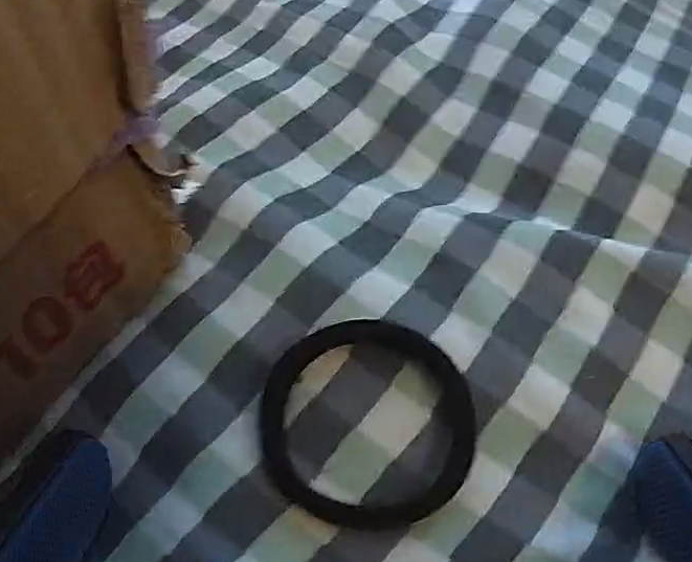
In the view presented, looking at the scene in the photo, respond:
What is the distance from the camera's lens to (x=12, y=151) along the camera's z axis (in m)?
0.084

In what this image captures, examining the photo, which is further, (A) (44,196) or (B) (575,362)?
(B) (575,362)

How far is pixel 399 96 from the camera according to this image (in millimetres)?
166

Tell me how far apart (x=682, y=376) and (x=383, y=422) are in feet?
0.192

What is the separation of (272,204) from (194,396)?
0.162 ft

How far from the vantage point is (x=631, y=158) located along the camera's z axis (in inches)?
5.68

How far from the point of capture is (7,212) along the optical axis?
8.9 centimetres

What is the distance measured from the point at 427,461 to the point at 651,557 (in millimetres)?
43

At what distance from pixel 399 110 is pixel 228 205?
0.170ft

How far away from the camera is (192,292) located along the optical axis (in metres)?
0.134

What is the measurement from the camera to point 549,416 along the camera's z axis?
0.363 feet

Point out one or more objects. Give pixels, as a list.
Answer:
- black rubber ring [366, 424]

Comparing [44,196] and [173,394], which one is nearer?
[44,196]

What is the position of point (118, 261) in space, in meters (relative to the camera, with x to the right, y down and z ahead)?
(-0.045, -0.004, 0.122)

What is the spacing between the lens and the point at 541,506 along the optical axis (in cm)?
10.1

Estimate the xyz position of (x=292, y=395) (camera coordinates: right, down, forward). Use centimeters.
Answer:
(-1.0, 2.1, 11.8)

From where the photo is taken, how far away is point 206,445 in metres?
0.114

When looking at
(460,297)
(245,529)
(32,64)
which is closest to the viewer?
(32,64)
